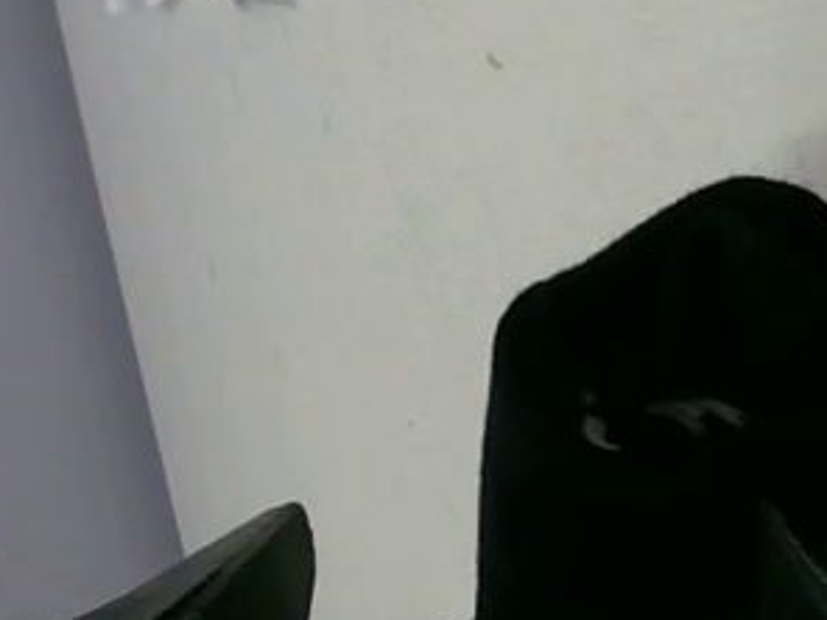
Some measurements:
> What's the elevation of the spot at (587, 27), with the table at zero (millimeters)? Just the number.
0
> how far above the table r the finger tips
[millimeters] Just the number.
58
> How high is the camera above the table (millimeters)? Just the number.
123
